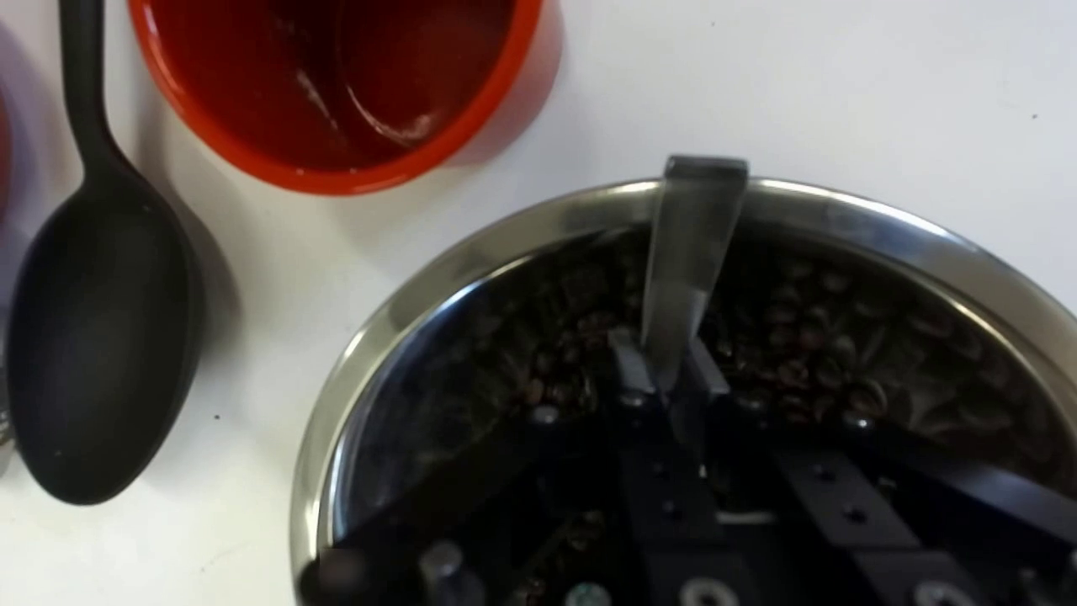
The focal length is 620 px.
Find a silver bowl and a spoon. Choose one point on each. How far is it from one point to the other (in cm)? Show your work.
Silver bowl: pixel (872, 318), depth: about 15.8 cm
Spoon: pixel (106, 308), depth: about 21.7 cm
Offset in the image plane: about 23.7 cm
Depth offset = 21.7 - 15.8 = 5.9 cm
Distance = sqrt(offset in the image plane^2 + depth offset^2) = sqrt(23.7^2 + 5.9^2) = 24.4 cm
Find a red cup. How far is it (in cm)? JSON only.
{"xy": [342, 93], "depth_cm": 20.6}
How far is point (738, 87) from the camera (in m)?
0.190
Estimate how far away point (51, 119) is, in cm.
23.5
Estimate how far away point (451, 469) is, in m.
0.103
